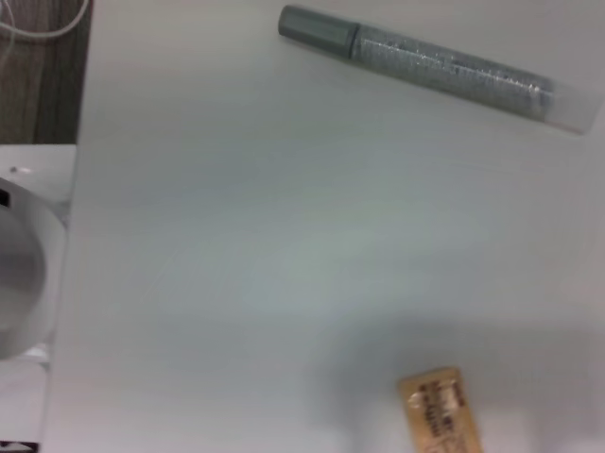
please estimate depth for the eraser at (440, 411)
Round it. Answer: About 20 cm.
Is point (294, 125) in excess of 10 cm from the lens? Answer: Yep.
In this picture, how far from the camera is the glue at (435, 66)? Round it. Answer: About 23 cm.
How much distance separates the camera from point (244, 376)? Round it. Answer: About 22 cm.
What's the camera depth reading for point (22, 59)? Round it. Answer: About 120 cm.
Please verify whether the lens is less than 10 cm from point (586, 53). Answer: Nope.
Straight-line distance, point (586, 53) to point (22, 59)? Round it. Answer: About 124 cm.
